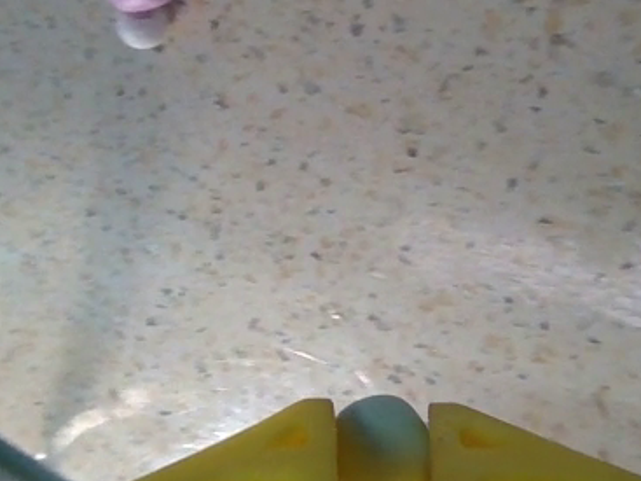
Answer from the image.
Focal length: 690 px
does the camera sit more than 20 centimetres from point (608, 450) No.
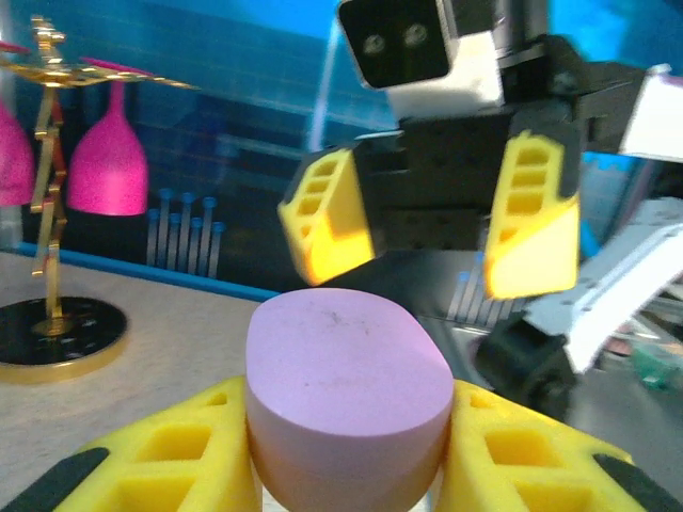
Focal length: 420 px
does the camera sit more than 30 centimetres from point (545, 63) No.
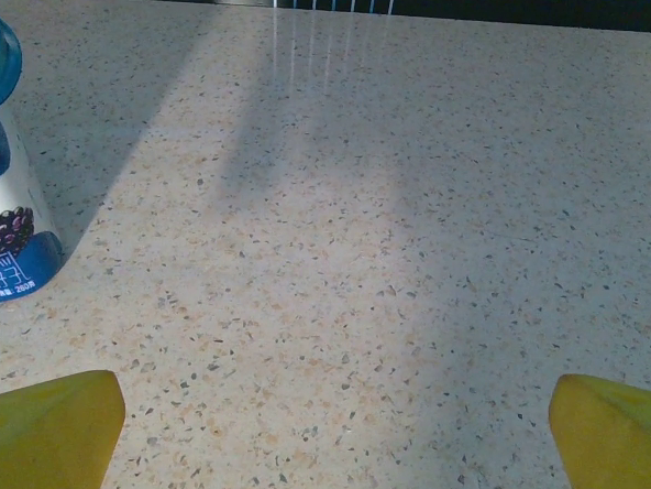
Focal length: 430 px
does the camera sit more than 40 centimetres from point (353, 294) No.
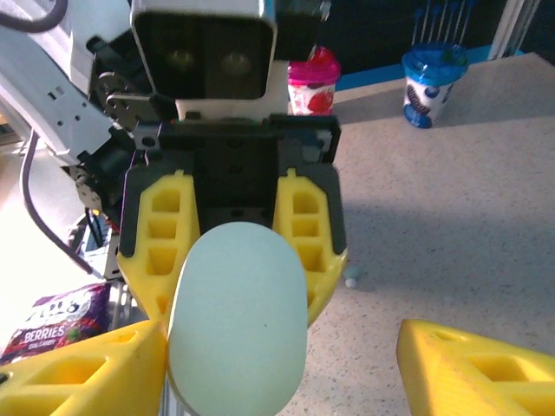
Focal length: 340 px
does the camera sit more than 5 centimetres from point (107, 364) Yes.
